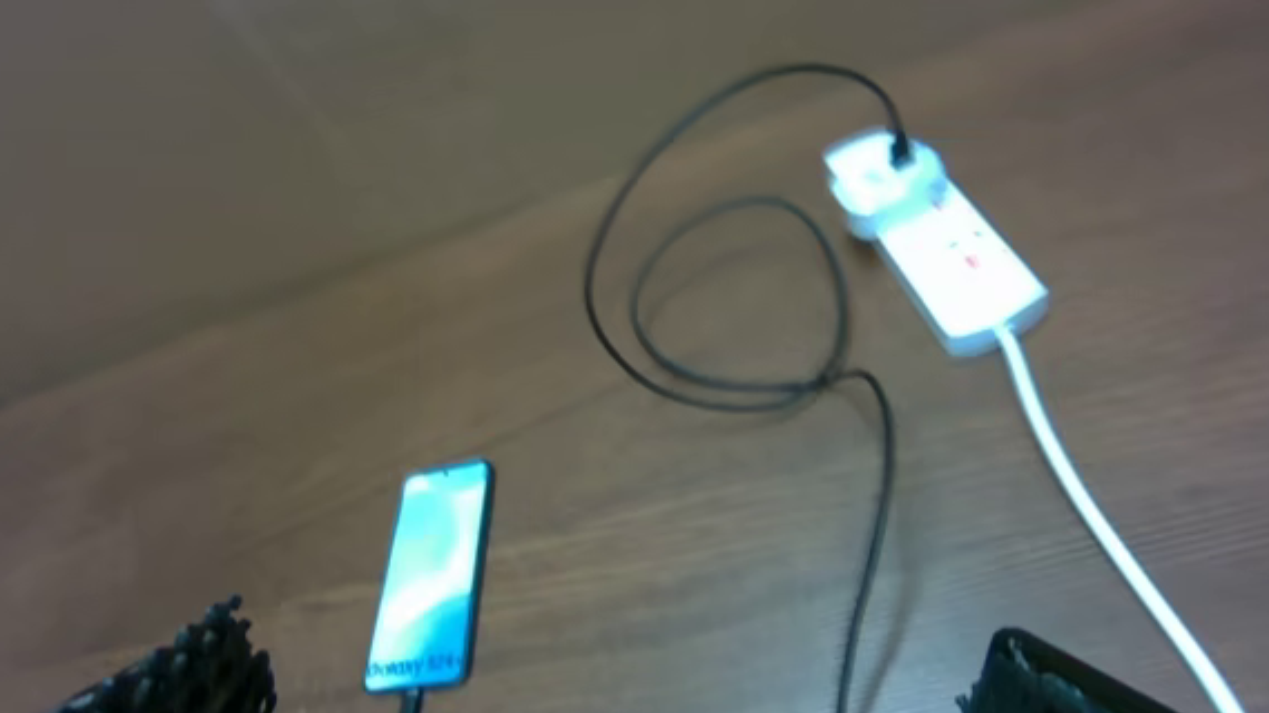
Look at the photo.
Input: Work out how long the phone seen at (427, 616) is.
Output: 156 mm
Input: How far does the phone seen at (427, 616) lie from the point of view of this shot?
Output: 469 mm
